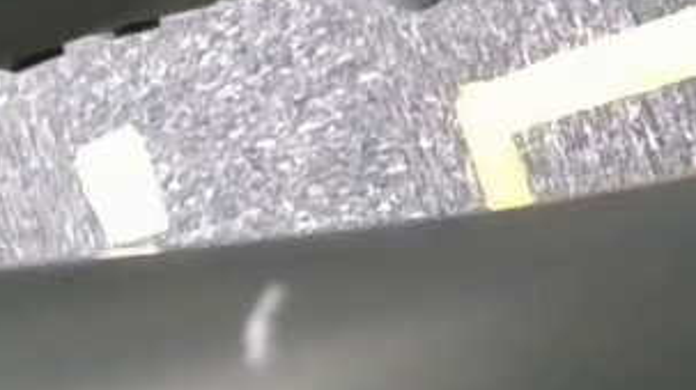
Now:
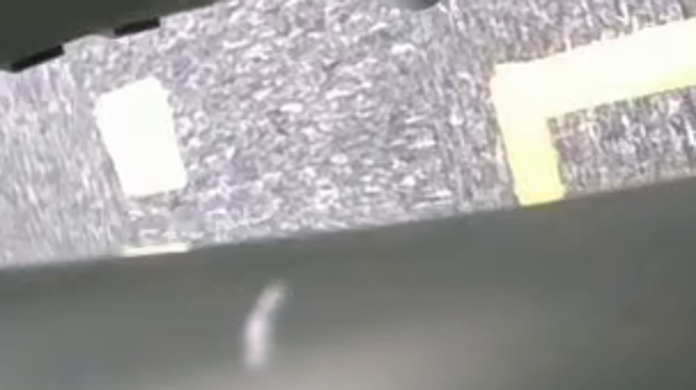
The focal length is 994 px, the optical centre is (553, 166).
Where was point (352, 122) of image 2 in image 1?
[326, 153]
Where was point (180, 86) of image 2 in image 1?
[156, 131]
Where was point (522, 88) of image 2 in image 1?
[486, 107]
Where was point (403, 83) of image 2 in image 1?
[372, 111]
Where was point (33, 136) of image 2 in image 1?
[16, 193]
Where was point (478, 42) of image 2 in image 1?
[442, 65]
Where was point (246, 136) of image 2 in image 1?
[224, 175]
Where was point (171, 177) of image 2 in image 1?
[153, 222]
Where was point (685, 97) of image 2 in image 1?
[643, 102]
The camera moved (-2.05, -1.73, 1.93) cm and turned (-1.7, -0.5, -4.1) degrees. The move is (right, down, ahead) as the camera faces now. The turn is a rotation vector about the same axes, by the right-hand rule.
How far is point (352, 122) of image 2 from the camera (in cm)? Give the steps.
In image 1: (326, 153)
Lens distortion: small
With the camera's turn undone = (326, 153) rotated by (1.7, 0.5, 4.1) degrees = (337, 108)
Shift in x = 337 - 352 = -15 px
Pixels from centre = 337 - 553 = -216 px
Depth = (focal length · move right - pixels from centre · move ahead) / shift = (994 · (-2.05) - (-216) · 1.93) / (-15) = (-2037.7 - (-416.88)) / (-15) = -1620.82 / (-15) = 108.1 cm
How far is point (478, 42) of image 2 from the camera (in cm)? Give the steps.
In image 1: (442, 65)
Lens distortion: small
With the camera's turn undone = (442, 65) rotated by (1.7, 0.5, 4.1) degrees = (459, 28)
Shift in x = 459 - 478 = -19 px
Pixels from centre = 459 - 553 = -94 px
Depth = (focal length · move right - pixels from centre · move ahead) / shift = (994 · (-2.05) - (-94) · 1.93) / (-19) = (-2037.7 - (-181.42)) / (-19) = -1856.28 / (-19) = 97.7 cm
